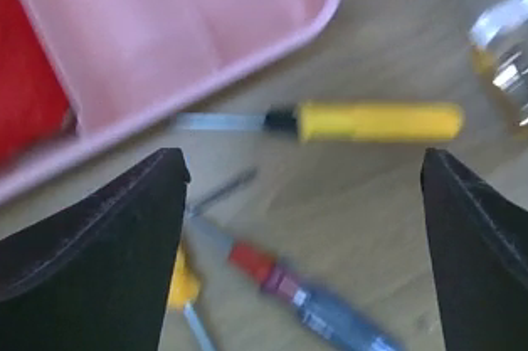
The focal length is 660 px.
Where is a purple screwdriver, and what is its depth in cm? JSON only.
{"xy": [325, 304], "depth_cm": 32.4}
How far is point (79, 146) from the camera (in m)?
0.255
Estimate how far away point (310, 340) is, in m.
0.336
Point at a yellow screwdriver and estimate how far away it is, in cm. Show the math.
Position in the image: (360, 120)
Edges: (175, 121), (463, 121)
Size in pixels = 463 − 175 = 288 px
True size ≈ 14.8 cm
Depth = focal length × true size / size in pixels = 660 × 14.8 / 288 = 33.9 cm
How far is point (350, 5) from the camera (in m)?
0.354
